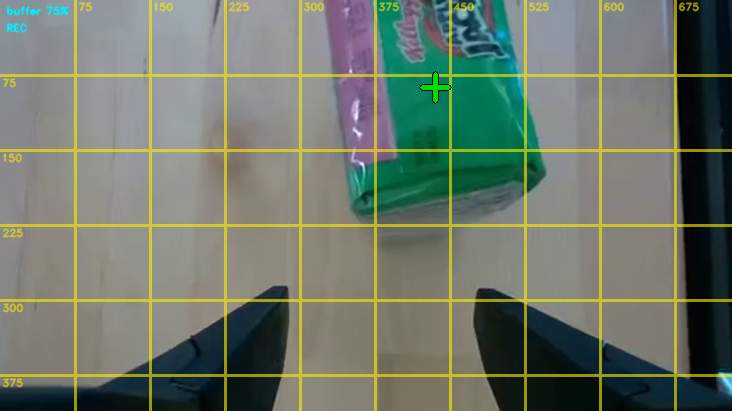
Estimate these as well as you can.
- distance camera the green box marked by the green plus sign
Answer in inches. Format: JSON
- {"value_in": 3.4}
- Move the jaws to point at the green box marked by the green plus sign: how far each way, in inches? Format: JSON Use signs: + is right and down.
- {"right_in": 0.4, "down_in": -2.1}
